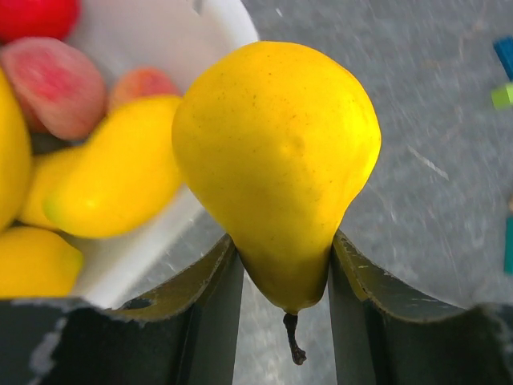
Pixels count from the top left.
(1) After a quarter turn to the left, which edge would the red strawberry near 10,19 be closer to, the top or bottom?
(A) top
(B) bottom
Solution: (B) bottom
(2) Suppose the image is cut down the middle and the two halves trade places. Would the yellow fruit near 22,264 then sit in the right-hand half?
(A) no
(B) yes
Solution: (B) yes
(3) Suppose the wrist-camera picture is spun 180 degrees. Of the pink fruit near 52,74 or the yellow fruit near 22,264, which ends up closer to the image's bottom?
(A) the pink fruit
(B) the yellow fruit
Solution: (A) the pink fruit
